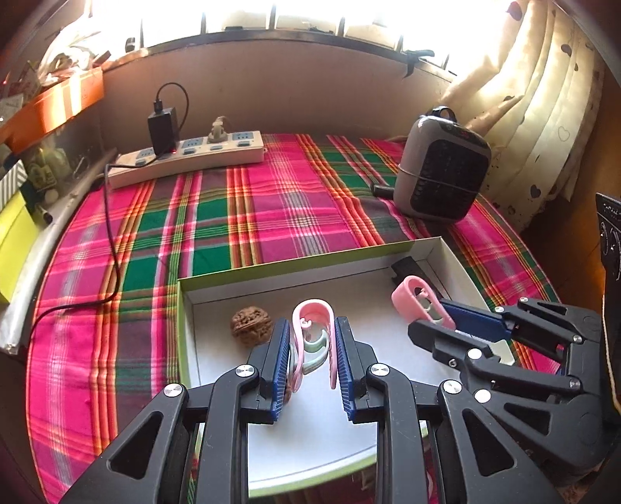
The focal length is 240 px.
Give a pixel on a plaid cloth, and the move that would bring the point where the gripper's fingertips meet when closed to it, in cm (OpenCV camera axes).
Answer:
(272,202), offset (-4.4, -10.6, 13.7)

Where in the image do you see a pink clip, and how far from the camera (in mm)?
(314,308), 121 mm

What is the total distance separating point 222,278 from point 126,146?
49.7cm

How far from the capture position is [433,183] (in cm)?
24.0

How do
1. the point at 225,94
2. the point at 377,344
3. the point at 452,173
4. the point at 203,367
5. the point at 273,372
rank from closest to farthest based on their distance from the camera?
the point at 273,372 → the point at 203,367 → the point at 377,344 → the point at 452,173 → the point at 225,94

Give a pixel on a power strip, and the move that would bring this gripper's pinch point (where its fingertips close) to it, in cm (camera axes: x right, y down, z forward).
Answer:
(186, 157), offset (-17.5, -18.6, 15.3)

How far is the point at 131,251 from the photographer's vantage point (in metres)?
0.201

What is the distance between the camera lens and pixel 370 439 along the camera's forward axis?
12.8 centimetres

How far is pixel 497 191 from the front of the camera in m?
0.554

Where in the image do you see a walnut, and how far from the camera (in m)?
(250, 328), 0.149 m

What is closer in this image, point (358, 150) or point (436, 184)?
point (436, 184)

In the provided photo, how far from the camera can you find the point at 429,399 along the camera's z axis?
64 mm

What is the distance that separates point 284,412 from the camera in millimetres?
136

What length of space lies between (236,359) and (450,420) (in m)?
0.142

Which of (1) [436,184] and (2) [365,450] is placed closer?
(2) [365,450]

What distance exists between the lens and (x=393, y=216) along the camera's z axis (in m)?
0.281

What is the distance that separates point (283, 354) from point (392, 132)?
1.883ft

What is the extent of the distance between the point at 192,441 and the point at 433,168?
0.297 meters

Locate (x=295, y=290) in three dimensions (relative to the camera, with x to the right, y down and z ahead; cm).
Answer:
(-1.2, 2.2, 19.6)

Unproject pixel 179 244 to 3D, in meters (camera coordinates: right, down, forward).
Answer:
(-0.131, -0.019, 0.214)

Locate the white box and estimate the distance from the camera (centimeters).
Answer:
[295, 268], 18.1 centimeters

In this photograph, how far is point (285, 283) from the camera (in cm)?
19.0

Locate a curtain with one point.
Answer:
(524, 97)
